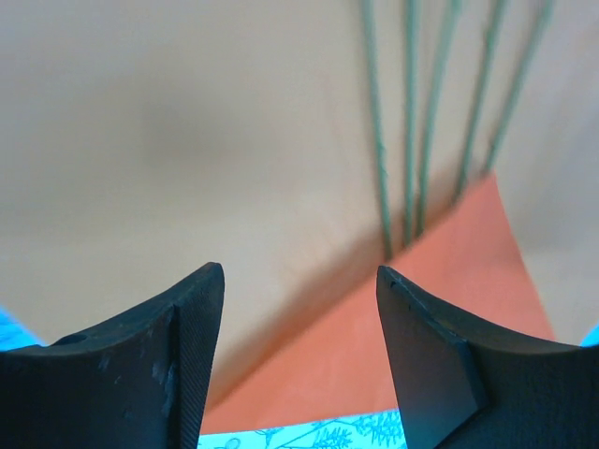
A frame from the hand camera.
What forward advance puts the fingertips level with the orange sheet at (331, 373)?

0.007m.

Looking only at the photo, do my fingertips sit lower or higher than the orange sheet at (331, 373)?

In the photo, the fingertips appear higher than the orange sheet at (331, 373).

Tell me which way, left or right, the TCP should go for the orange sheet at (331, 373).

Right, judging by the image.

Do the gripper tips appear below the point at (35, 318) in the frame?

No.

